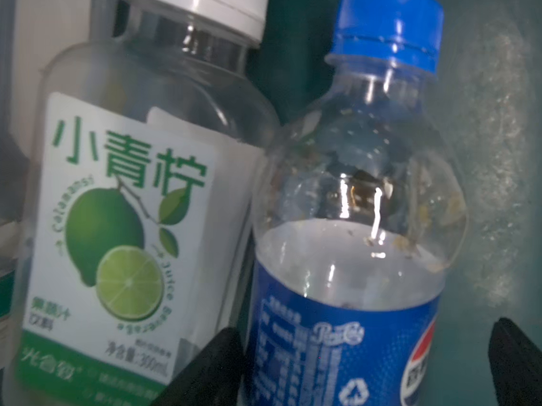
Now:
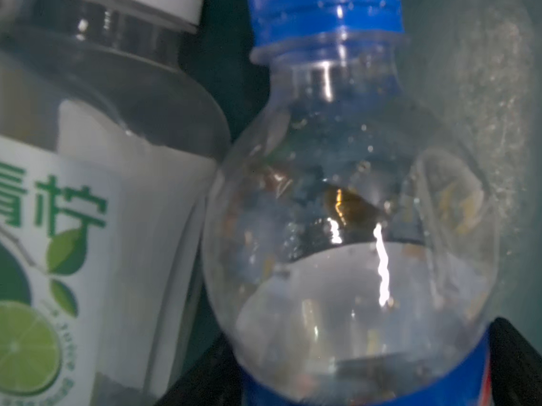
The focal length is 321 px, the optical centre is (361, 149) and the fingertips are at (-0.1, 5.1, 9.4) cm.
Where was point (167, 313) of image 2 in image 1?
[234, 265]
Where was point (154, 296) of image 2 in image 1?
[229, 250]
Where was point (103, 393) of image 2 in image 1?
[191, 318]
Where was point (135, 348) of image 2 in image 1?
[214, 286]
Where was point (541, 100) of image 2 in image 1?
[532, 97]
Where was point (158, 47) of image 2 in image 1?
[233, 59]
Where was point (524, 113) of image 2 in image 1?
[518, 107]
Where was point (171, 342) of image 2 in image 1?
[237, 287]
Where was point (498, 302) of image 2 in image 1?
[500, 269]
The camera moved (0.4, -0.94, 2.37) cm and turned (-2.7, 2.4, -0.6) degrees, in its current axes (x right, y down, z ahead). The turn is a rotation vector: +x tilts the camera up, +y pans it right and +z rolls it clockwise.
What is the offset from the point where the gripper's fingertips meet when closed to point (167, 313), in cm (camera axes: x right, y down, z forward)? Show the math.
Match in image 1: (234, 265)
Lens distortion: small
With the camera's turn undone = (234, 265) rotated by (2.7, -2.4, 0.6) degrees = (219, 249)
Parallax in y = 249 - 313 = -64 px
Pixels from centre = 249 - 149 = 100 px
Depth = (focal length * move down - pixels from centre * move ahead) / parallax = (321 * (-0.94) - 100 * 2.37) / (-64) = (-301.74 - 237) / (-64) = -538.74 / (-64) = 8.4 cm
Right of the camera: about -5.1 cm
Down from the camera: about 4.0 cm
Offset = (right, down, depth) - fingertips = (-5.1, 4.0, 8.4) - (-0.1, 5.1, 9.4) = (-5.0, -1.1, -1.0) cm
Between the fingers? no
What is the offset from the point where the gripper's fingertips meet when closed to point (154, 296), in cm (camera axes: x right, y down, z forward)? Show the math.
Match in image 1: (229, 250)
Lens distortion: small
With the camera's turn undone = (229, 250) rotated by (2.7, -2.4, 0.6) degrees = (214, 234)
Parallax in y = 234 - 296 = -62 px
Pixels from centre = 234 - 149 = 85 px
Depth = (focal length * move down - pixels from centre * move ahead) / parallax = (321 * (-0.94) - 85 * 2.37) / (-62) = (-301.74 - 201.45) / (-62) = -503.19 / (-62) = 8.1 cm
Right of the camera: about -5.2 cm
Down from the camera: about 3.5 cm
Offset = (right, down, depth) - fingertips = (-5.2, 3.5, 8.1) - (-0.1, 5.1, 9.4) = (-5.1, -1.6, -1.3) cm
Between the fingers? no
